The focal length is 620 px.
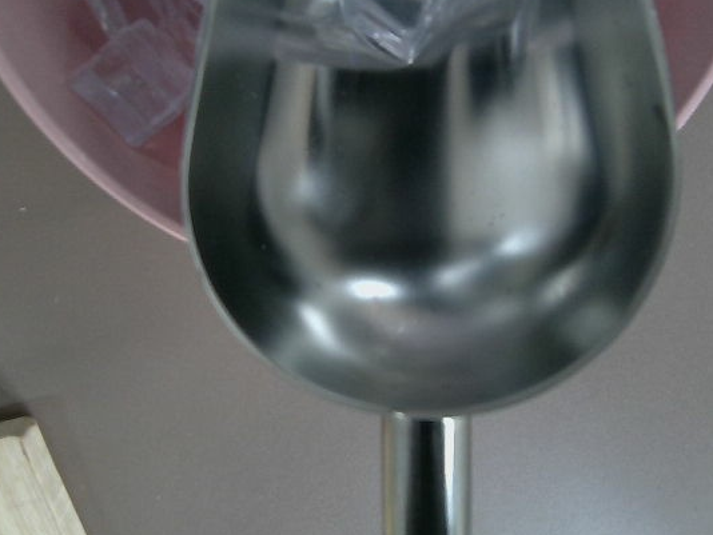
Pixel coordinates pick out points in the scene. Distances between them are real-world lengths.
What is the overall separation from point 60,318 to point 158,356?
0.041m

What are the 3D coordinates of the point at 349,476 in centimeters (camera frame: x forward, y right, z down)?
(29.2, -0.3, 9.9)

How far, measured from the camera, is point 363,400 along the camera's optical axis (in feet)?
0.367

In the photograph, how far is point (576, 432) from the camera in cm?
30.5

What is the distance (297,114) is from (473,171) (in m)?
0.041

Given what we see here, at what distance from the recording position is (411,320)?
0.420 ft

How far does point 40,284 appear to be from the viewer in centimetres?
24.7

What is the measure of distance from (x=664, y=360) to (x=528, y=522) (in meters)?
0.107

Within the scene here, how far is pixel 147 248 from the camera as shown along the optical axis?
25.0 centimetres

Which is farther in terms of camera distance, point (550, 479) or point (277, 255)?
point (550, 479)

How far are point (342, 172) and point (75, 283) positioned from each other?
161 millimetres

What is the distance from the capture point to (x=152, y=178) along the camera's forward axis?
0.566 ft

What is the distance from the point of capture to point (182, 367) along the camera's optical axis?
0.266m

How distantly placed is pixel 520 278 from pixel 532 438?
0.198 metres

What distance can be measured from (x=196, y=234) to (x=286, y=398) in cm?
16.5

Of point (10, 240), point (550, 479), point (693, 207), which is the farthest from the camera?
point (550, 479)

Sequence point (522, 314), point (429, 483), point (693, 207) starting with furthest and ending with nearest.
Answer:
point (693, 207), point (522, 314), point (429, 483)

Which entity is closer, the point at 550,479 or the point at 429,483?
the point at 429,483

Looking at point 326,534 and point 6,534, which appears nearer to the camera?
point 6,534

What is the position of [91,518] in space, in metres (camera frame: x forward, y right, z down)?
(0.279, -0.118, 0.112)

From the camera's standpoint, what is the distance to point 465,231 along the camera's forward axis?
0.130 meters

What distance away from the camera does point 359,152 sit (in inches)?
5.31

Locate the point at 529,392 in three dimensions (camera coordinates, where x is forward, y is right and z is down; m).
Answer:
(0.116, 0.032, 0.024)
